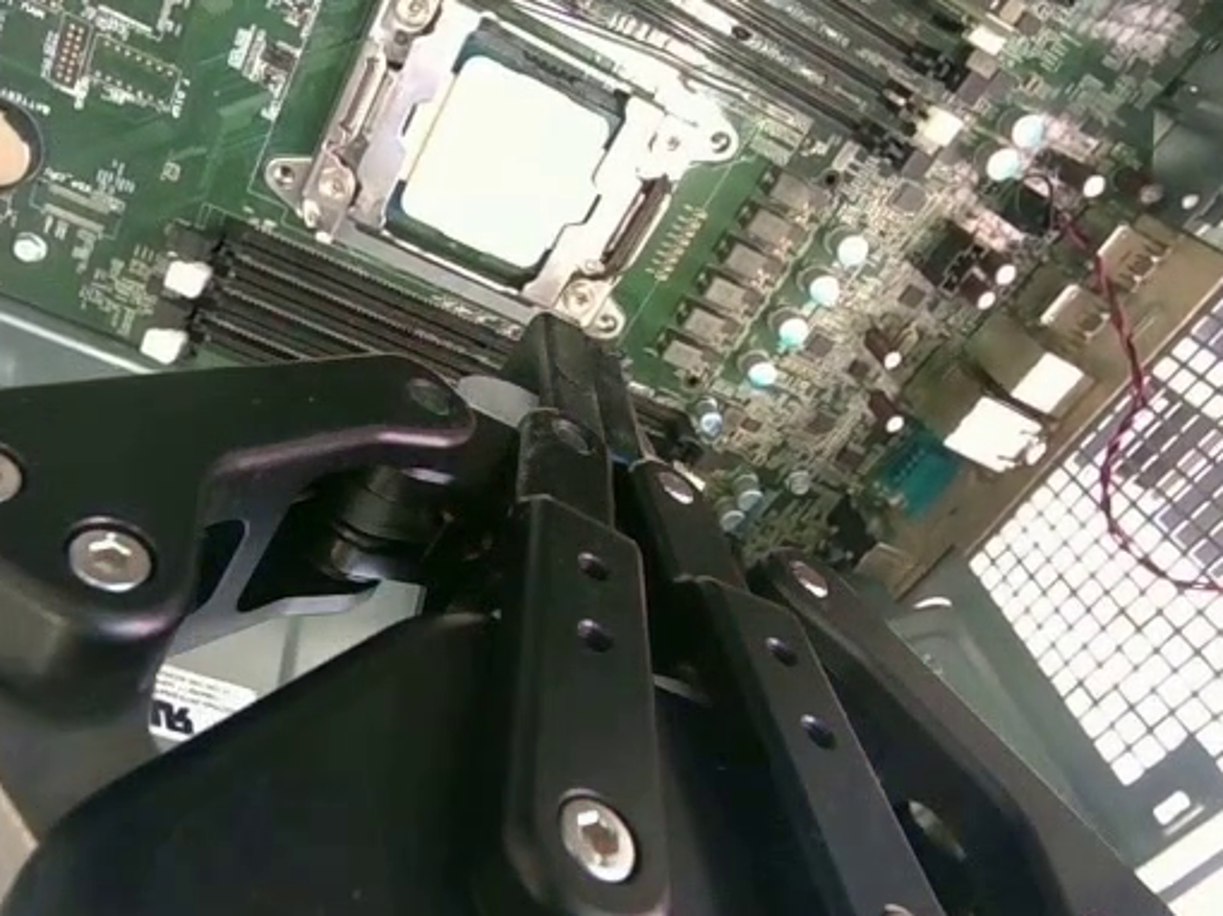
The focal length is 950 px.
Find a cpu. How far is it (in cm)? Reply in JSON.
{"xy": [507, 169], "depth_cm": 23.3}
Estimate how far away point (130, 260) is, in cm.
25.1
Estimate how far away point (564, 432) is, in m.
0.13
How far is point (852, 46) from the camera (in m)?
0.23
